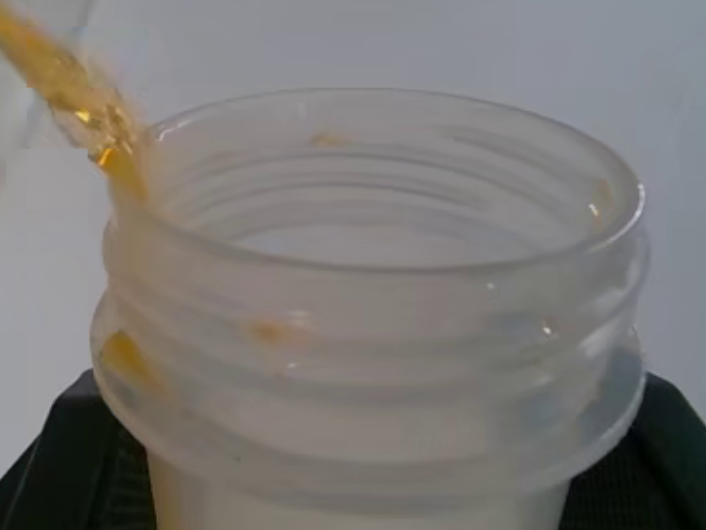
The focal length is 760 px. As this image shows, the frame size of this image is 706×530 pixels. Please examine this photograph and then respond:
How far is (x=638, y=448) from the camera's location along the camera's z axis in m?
0.074

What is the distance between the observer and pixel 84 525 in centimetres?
5.9

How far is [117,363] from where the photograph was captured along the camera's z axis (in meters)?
0.071

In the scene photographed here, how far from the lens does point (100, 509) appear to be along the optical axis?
61 mm

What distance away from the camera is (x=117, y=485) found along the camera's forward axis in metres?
0.064

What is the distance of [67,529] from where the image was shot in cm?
5.8
